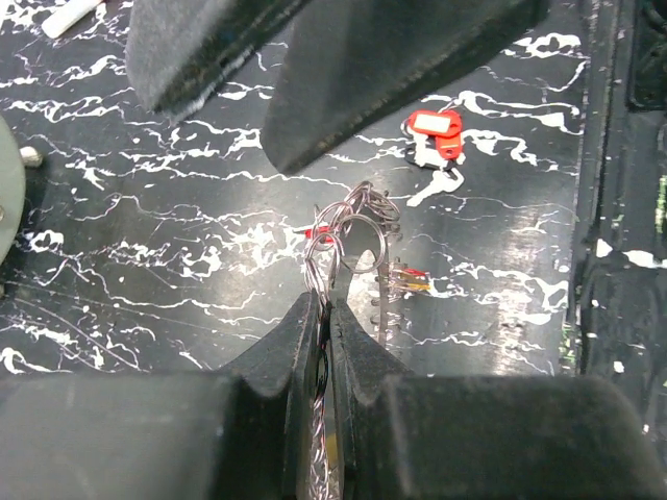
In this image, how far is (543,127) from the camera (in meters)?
0.363

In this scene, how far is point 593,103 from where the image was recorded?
1.178ft

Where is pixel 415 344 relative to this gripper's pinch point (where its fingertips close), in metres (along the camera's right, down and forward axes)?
(0.078, 0.059, 0.198)

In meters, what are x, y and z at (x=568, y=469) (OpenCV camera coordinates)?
(0.018, 0.016, 0.029)

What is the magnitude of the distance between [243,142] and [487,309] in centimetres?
28.5

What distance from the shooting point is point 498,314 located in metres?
0.339

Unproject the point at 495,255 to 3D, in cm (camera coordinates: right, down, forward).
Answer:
(14.5, 0.3, 34.9)

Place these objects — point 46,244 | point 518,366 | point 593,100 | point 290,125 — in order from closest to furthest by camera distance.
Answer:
point 290,125
point 518,366
point 593,100
point 46,244

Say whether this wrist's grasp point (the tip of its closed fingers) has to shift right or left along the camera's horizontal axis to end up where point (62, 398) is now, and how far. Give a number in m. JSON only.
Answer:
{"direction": "left", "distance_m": 0.019}

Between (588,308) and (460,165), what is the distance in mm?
161

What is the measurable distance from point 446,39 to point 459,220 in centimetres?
27.8

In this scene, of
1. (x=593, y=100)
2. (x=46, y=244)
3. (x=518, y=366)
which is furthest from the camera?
(x=46, y=244)

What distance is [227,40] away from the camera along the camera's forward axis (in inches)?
2.49

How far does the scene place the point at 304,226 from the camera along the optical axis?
38.8 centimetres

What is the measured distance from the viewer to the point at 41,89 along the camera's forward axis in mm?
494

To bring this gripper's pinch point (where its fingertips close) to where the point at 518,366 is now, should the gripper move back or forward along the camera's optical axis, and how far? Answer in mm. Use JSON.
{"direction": "forward", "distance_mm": 179}

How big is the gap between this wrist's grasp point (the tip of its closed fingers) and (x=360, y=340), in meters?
0.051

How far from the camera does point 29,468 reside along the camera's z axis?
2.9 centimetres

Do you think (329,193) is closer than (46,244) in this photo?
Yes

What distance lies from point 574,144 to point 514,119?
56mm

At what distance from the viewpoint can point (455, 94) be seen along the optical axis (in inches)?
15.19

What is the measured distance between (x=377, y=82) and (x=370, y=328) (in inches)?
10.96

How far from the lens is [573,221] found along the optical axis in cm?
34.2

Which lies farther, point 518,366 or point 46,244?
point 46,244

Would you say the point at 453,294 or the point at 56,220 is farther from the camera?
the point at 56,220

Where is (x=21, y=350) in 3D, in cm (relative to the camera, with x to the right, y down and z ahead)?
(-31.9, 10.2, 42.2)

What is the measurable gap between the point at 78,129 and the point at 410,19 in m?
0.494
